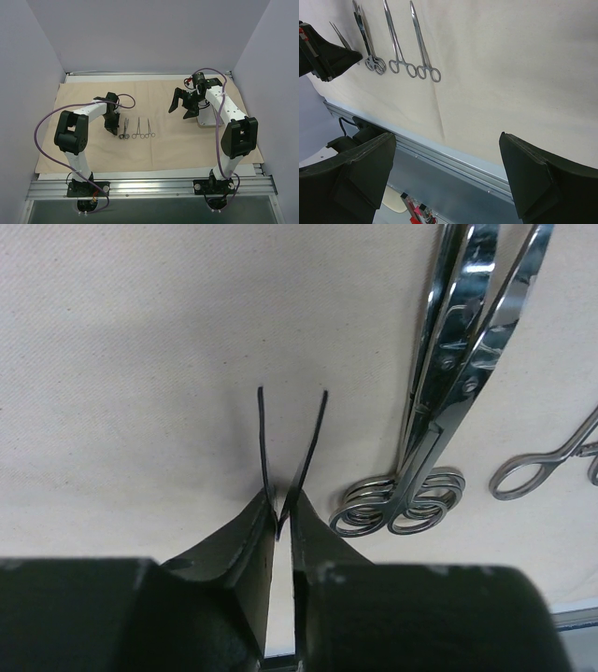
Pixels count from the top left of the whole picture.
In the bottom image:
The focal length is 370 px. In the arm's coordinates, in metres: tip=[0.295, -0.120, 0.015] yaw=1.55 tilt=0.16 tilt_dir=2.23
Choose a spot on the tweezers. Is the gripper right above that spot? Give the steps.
Tweezers: at (264, 448)
Going straight down, the gripper lands at: (284, 494)
Gap right in the image ≈ -0.007 m
Gap up in the image ≈ 0.028 m
Image right, in the arm's axes = (cos(yaw), sin(yaw)) = (cos(1.55), sin(1.55)) = (0.021, 1.000)
Image up, in the arm's axes = (-sin(yaw), cos(yaw)) = (-1.000, 0.021)
Move = gap right × image right + gap up × image up = -0.007 × (0.021, 1.000) + 0.028 × (-1.000, 0.021) = (-0.028, -0.006) m
Goal = tip + move = (0.295, -0.120) + (-0.028, -0.006) = (0.267, -0.126) m
Length of the move = √((-0.028)² + (-0.006)²) = 0.029 m
Lined up (within 0.02 m)? 0.029 ≥ 0.02, so no
